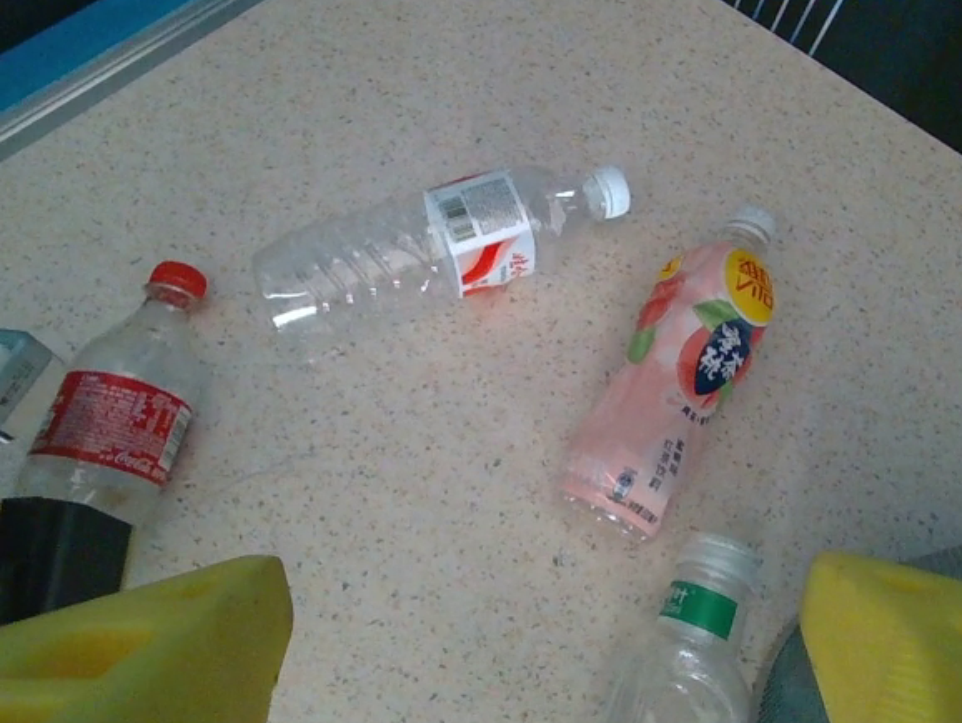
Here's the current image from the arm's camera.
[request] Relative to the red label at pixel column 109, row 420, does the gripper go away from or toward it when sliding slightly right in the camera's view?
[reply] Away from.
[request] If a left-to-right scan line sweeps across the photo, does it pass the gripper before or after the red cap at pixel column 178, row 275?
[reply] After.
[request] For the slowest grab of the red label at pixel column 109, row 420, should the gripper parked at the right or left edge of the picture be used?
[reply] Right.
